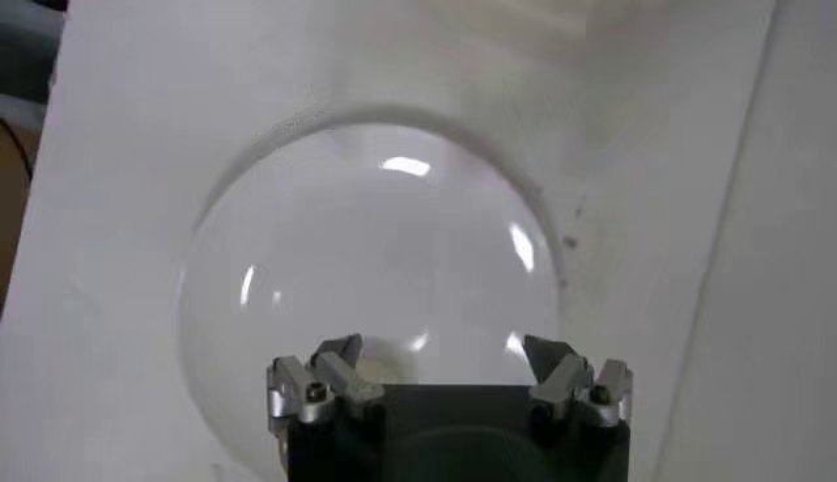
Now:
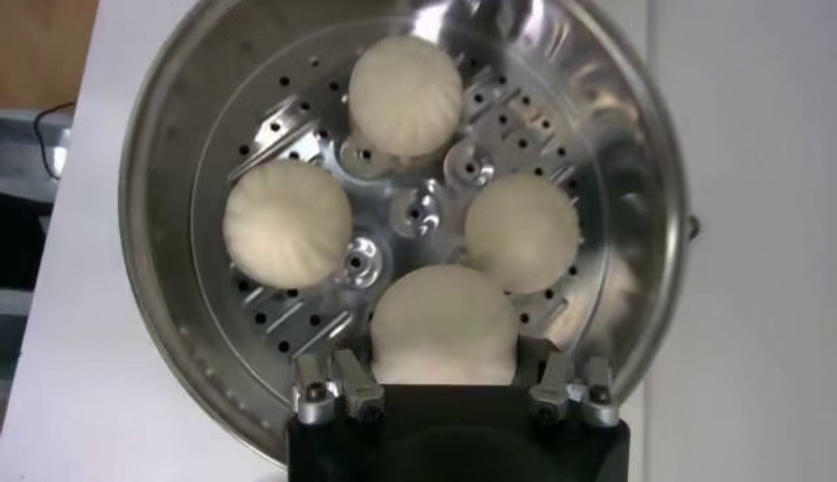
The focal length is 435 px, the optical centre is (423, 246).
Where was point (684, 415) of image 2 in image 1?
[778, 156]
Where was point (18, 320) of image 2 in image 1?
[50, 41]
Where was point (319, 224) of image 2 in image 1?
out of view
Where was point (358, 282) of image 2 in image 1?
out of view
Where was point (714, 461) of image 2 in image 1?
[795, 209]
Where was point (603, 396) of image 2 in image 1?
on the gripper
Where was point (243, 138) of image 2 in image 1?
out of view
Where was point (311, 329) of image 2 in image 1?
out of view
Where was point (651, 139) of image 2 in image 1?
out of view
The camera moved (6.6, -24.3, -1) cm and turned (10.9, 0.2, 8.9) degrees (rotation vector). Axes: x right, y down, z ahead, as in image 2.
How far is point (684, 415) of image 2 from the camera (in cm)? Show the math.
Match in image 1: (778, 156)
Lens distortion: small
Corrected for the turn = (778, 156) rotated by (-10.9, -0.2, -8.9) degrees = (753, 188)
Shift in y = 188 - 415 = -227 px
Pixels from centre = 188 - 246 = -58 px
Depth = (focal length * move down - pixels from centre * move ahead) / shift = (435 * (-24.3) - (-58) * (-1)) / (-227) = (-10570.5 - 58) / (-227) = -10628.5 / (-227) = 46.8 cm
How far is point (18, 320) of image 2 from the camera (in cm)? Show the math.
Match in image 1: (50, 41)
Lens distortion: small
Corrected for the turn = (50, 41) rotated by (-10.9, -0.2, -8.9) degrees = (48, 190)
Shift in y = 190 - 320 = -130 px
Pixels from centre = 190 - 246 = -56 px
Depth = (focal length * move down - pixels from centre * move ahead) / shift = (435 * (-24.3) - (-56) * (-1)) / (-130) = (-10570.5 - 56) / (-130) = -10626.5 / (-130) = 81.7 cm
